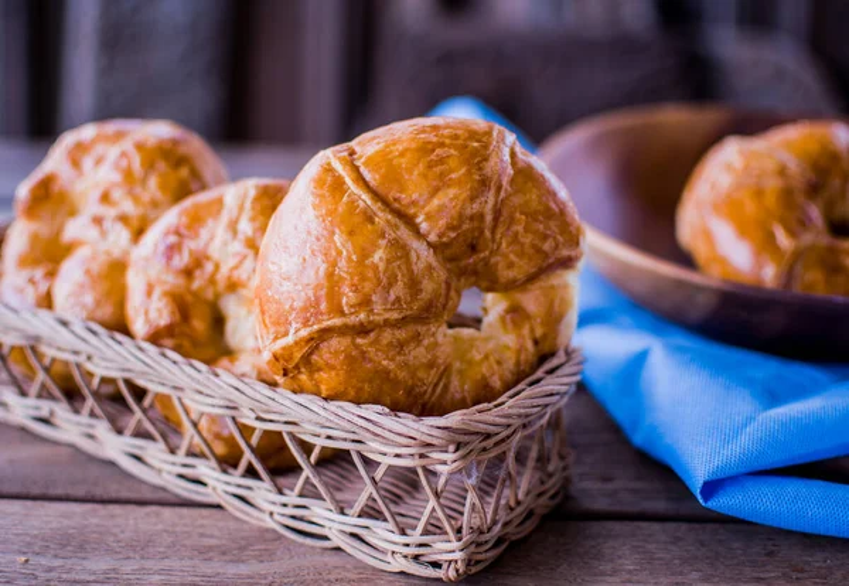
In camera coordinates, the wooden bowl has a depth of 59.3 centimetres.
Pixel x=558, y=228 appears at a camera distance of 38.5 centimetres.
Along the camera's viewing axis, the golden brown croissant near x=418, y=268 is 36.2 centimetres out.
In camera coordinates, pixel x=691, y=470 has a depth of 39.2 centimetres.
